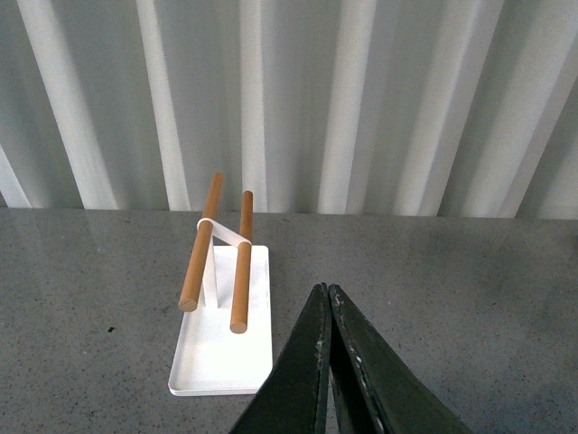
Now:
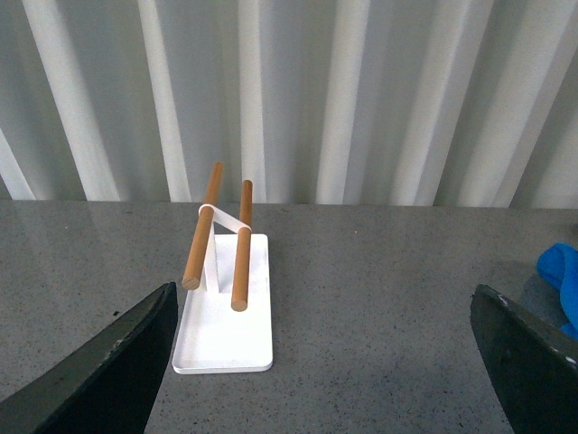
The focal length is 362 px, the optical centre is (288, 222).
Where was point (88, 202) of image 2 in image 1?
[85, 210]
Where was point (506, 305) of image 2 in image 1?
on the gripper
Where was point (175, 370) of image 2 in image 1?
[171, 392]
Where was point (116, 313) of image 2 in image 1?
[111, 329]
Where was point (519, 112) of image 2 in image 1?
[527, 122]
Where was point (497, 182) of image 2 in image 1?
[503, 192]
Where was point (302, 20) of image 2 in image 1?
[305, 27]
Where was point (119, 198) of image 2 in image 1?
[117, 206]
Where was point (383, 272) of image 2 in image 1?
[387, 286]
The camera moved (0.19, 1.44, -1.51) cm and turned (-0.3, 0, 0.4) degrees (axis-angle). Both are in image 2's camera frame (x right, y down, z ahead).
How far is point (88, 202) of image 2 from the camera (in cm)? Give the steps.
In image 1: (85, 210)
Lens distortion: small
With the camera's turn undone = (85, 210) rotated by (0.3, 0, -0.4) degrees = (85, 210)
Parallax in y = 210 - 202 = 8 px, too small to triangulate
Estimated depth ≈ 68.2 cm
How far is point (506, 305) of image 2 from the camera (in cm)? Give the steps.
In image 1: it moves with the camera, so can't triangulate
Estimated depth ≈ 8.8 cm
